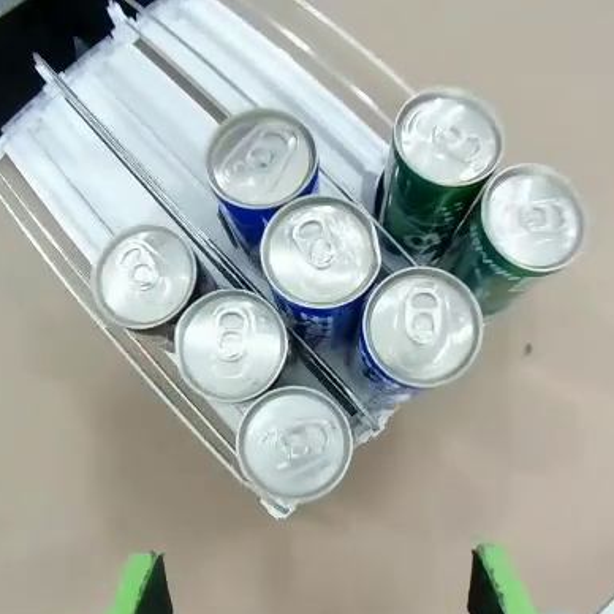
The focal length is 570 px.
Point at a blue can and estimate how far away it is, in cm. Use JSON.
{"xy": [320, 252], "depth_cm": 24.0}
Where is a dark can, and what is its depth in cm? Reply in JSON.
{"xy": [524, 234], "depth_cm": 24.0}
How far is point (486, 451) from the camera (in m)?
0.376
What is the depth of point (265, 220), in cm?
25.5
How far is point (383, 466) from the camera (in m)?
0.375
